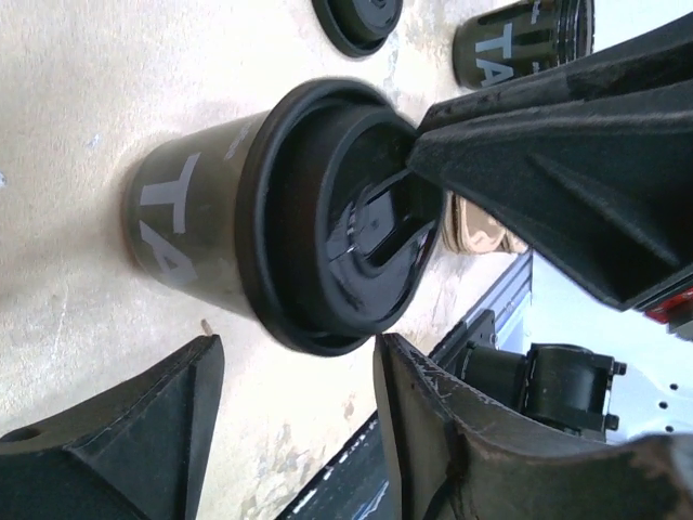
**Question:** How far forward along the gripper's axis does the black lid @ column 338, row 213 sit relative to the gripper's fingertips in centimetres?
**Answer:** Approx. 1.7 cm.

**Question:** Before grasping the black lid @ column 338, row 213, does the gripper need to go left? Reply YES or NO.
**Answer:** NO.

